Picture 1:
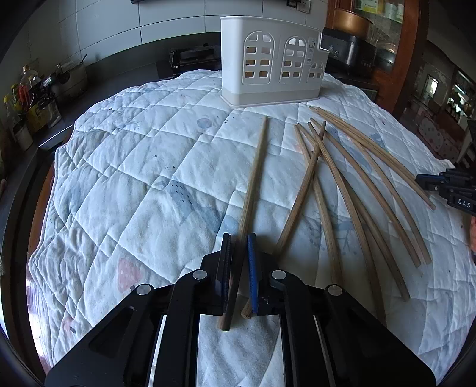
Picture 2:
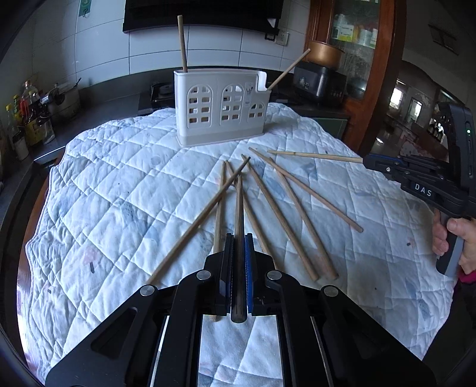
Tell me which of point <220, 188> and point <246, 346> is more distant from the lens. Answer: Point <220, 188>.
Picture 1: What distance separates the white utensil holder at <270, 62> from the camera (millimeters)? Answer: 211 millimeters.
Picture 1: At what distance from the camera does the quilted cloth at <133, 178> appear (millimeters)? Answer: 165 millimeters.
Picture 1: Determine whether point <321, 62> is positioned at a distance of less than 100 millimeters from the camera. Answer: No.
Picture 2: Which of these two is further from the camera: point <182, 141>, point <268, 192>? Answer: Point <182, 141>.
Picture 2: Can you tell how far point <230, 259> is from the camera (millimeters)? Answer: 93 millimeters.
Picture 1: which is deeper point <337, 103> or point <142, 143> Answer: Point <337, 103>.
